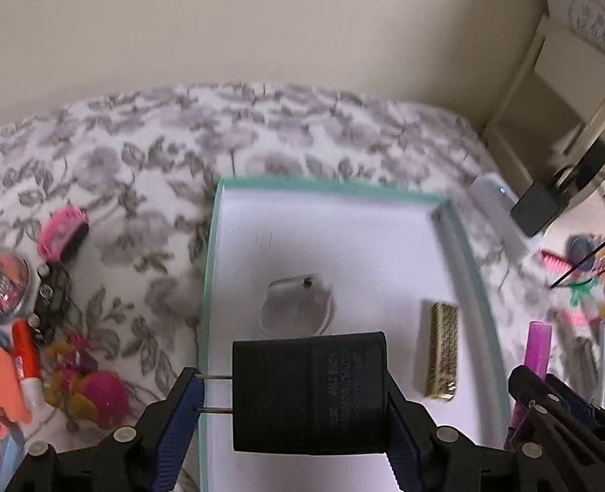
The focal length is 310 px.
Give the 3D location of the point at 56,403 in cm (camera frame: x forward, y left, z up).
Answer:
(14.2, 16.7, -10.0)

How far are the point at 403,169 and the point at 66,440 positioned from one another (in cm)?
43.3

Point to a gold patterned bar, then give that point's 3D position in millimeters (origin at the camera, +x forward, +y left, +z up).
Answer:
(442, 351), at (216, -110, -78)

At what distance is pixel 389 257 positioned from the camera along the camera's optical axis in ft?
0.911

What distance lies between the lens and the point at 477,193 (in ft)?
1.154

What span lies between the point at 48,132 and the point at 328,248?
0.450 metres

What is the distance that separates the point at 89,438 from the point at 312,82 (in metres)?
0.530

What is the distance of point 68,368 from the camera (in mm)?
160

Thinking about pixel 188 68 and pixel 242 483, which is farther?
pixel 188 68

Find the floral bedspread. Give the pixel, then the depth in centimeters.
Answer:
(106, 173), 29.6 centimeters

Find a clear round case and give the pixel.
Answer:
[297, 305]

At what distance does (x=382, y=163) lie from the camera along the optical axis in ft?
1.177

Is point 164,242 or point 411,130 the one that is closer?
point 164,242

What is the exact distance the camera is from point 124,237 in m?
0.254

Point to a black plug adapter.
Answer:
[310, 394]

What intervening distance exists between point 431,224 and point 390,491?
0.837 ft

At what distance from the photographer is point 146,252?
24.7cm

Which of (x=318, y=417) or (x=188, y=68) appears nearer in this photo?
(x=318, y=417)

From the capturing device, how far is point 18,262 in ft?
0.645

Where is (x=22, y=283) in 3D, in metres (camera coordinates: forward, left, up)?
(0.192, 0.245, -0.022)

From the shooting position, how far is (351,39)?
40.6 cm
